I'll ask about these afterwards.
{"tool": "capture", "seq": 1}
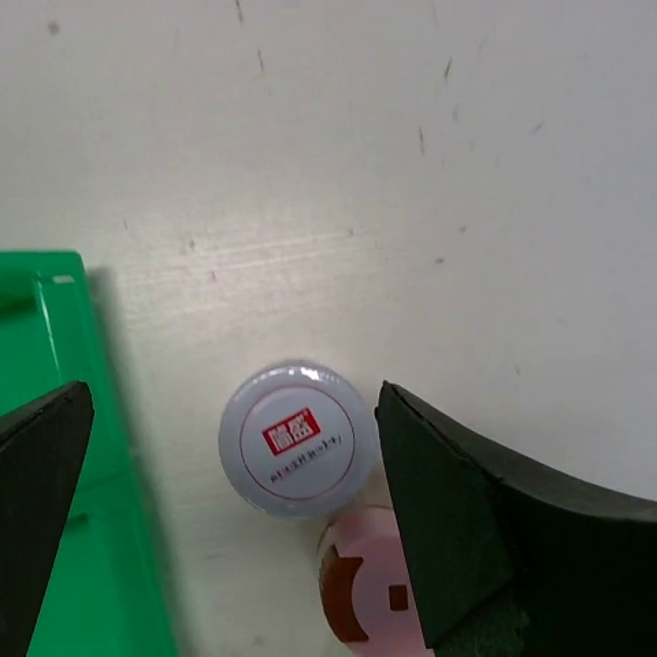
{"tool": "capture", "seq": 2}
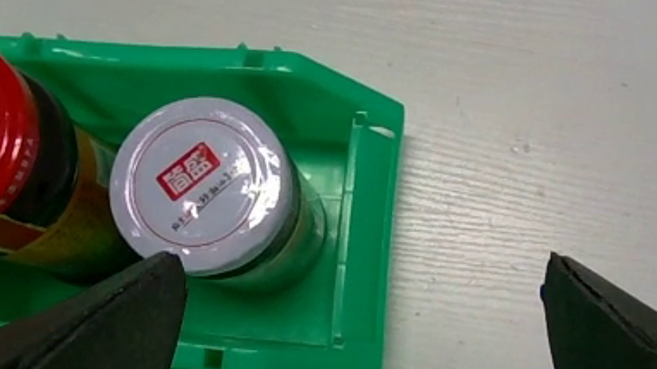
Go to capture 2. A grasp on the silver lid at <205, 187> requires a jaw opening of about 61 millimeters.
